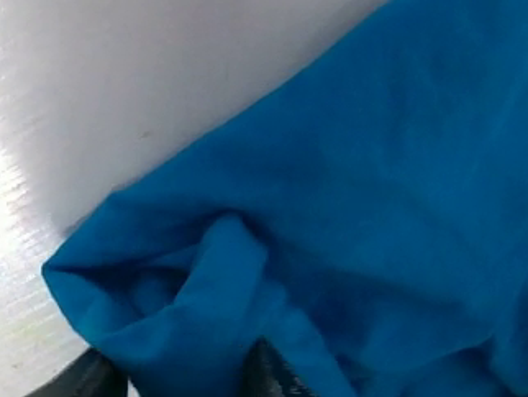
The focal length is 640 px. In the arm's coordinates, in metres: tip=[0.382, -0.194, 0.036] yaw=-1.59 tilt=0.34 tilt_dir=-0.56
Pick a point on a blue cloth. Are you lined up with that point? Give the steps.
Blue cloth: pixel (473, 220)
Where the gripper would land: (188, 349)
Offset right in the picture ~ 0.072 m
Offset up in the picture ~ 0.021 m
Picture right, in the arm's axes = (cos(yaw), sin(yaw)) = (cos(-1.59), sin(-1.59)) = (-0.019, -1.000)
Picture up, in the arm's axes = (-sin(yaw), cos(yaw)) = (1.000, -0.019)
Move = offset right * picture right + offset up * picture up = 0.072 * (-0.019, -1.000) + 0.021 * (1.000, -0.019) = (0.020, -0.072) m
New position = tip + move = (0.382, -0.194) + (0.020, -0.072) = (0.402, -0.266) m
Length of the move = sqrt(0.020**2 + (-0.072)**2) = 0.075 m
Lined up (within 0.02 m)? 0.075 >= 0.02, so no
